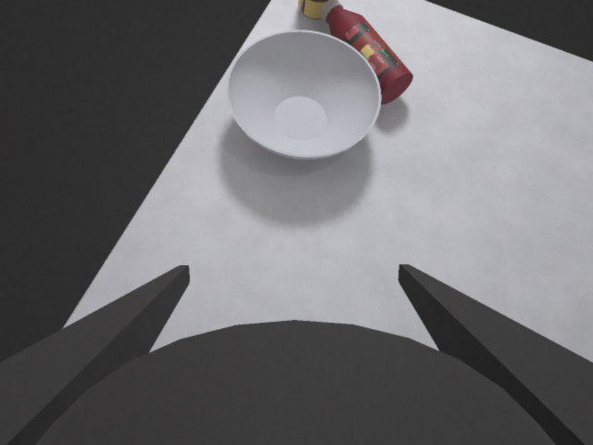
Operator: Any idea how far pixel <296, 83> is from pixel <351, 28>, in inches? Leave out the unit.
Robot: 4
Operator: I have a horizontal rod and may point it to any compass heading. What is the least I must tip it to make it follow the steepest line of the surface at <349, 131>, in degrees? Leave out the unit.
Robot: 42
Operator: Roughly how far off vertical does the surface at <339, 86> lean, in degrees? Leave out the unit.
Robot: 51
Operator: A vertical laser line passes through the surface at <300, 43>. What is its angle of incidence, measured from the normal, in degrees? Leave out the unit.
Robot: 60
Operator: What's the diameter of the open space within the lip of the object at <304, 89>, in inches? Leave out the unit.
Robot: 7
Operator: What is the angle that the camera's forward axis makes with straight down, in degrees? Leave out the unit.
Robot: 21
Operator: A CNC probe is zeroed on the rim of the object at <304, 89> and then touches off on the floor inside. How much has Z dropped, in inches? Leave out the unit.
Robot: 2
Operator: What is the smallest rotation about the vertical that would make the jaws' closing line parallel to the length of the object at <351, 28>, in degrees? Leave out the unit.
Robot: 59
